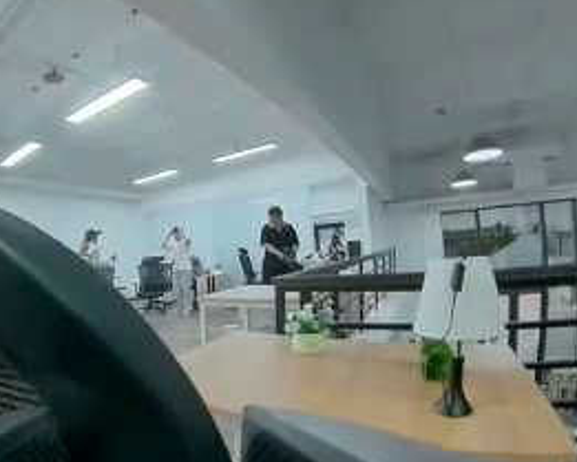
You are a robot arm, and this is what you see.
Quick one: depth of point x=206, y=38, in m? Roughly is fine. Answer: 1.48 m
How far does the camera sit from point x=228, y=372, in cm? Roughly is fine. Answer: 119 cm
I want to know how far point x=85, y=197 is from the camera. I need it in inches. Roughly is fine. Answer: 236 in
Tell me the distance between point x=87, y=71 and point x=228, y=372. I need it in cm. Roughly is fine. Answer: 394 cm
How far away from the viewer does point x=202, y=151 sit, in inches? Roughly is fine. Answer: 252 in
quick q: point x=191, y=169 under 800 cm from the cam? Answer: yes
